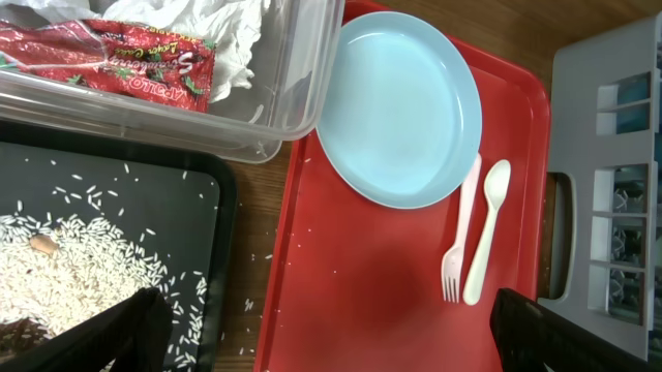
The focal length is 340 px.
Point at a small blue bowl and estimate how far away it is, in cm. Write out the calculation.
Location: (400, 125)
Edges: (382, 203), (425, 23)
Size in pixels = √((425 − 382)² + (203 − 23)²) = 185 px
Physical size ≈ 18.2 cm
Depth = focal length × physical size / size in pixels = 340 × 18.2 / 185 = 33.4 cm
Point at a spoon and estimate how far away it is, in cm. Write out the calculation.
Location: (498, 179)
Edges: (470, 305), (501, 160)
Size in pixels = √((501 − 470)² + (305 − 160)²) = 148 px
Physical size ≈ 15.7 cm
Depth = focal length × physical size / size in pixels = 340 × 15.7 / 148 = 36.1 cm
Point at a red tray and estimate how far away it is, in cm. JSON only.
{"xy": [359, 316], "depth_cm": 30.6}
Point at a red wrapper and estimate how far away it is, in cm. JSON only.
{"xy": [148, 63], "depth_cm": 22.0}
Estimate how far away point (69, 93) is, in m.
0.15
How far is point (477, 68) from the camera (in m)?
0.37
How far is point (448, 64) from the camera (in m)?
0.34
